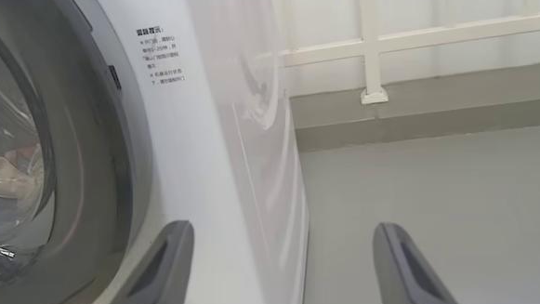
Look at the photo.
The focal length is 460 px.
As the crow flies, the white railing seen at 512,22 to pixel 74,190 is 104 centimeters.
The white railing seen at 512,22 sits 105 centimeters from the camera.
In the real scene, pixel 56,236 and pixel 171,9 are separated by 23 centimeters, point to point.
